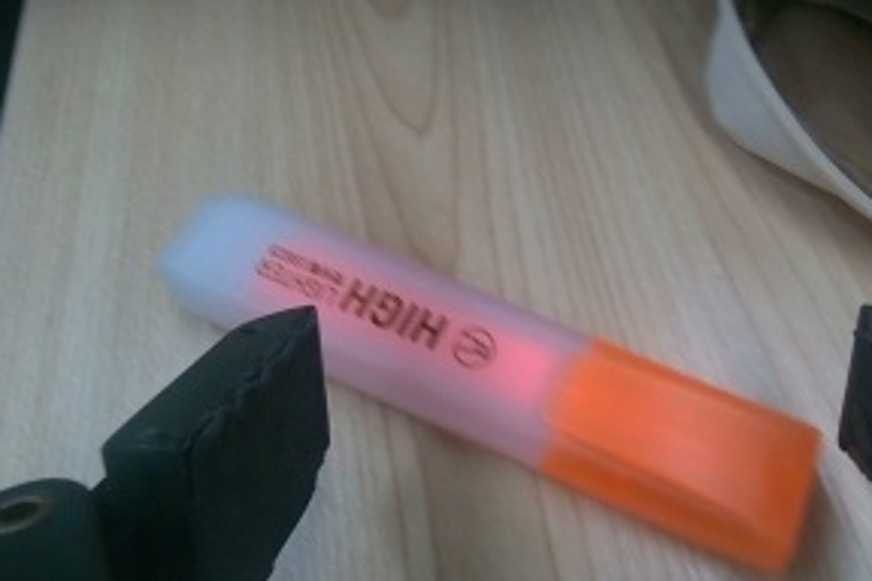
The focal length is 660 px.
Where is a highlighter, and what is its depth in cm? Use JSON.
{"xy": [679, 452], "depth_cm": 9.9}
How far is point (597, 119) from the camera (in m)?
0.147
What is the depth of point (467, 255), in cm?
13.3
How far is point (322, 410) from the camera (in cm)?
8.7
